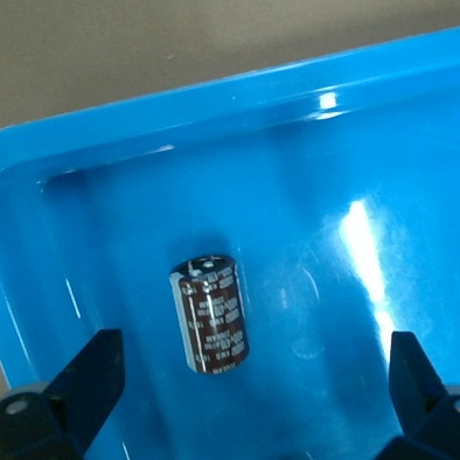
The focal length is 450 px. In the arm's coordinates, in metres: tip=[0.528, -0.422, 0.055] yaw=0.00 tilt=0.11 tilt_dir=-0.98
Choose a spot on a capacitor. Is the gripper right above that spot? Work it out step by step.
Capacitor: pixel (204, 281)
Where the gripper would land: (256, 287)
Gap right in the picture ~ -0.022 m
Gap up in the picture ~ 0.015 m
Picture right, in the arm's axes = (cos(yaw), sin(yaw)) = (cos(0.00), sin(0.00)) = (1.000, 0.000)
Picture up, in the arm's axes = (-sin(yaw), cos(yaw)) = (0.000, 1.000)
Move = gap right * picture right + gap up * picture up = -0.022 * (1.000, 0.000) + 0.015 * (0.000, 1.000) = (-0.022, 0.015) m
Target = tip + move = (0.528, -0.422) + (-0.022, 0.015) = (0.506, -0.407) m
Length of the move = sqrt((-0.022)**2 + 0.015**2) = 0.027 m
Lined up (within 0.02 m)? 0.027 >= 0.02, so no
